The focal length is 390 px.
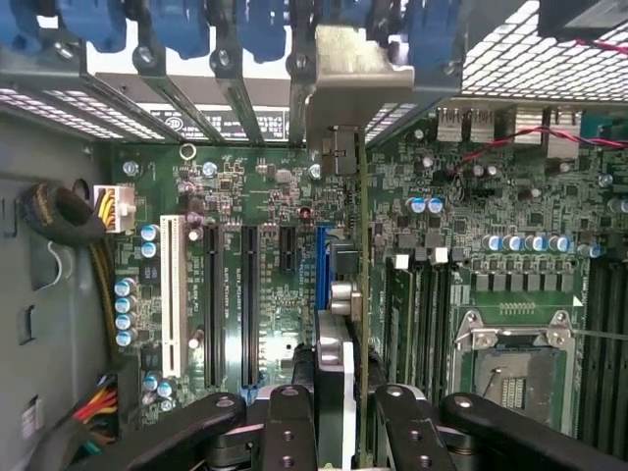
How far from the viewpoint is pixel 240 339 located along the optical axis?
21.5cm

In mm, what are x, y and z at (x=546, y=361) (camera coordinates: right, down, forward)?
(139, 72, 228)

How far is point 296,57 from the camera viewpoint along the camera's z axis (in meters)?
0.102

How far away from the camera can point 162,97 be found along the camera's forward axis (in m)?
0.122

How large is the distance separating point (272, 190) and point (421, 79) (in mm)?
120

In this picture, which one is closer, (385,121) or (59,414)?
(385,121)

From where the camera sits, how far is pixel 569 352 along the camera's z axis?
230mm

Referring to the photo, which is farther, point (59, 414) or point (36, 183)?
point (59, 414)

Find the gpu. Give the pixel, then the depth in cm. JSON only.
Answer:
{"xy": [334, 324], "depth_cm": 13.6}

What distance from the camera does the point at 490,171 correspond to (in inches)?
8.15

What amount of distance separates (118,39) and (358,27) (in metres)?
0.060

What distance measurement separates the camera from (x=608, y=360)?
0.755 ft

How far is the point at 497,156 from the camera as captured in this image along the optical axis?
8.56 inches

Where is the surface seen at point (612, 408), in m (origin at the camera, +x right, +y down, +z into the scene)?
(0.183, 0.103, 0.234)

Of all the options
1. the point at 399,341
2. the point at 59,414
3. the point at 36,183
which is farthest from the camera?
the point at 399,341

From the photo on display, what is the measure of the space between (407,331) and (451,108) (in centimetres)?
12.2

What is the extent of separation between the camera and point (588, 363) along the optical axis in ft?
0.757

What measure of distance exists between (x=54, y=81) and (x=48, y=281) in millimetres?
95
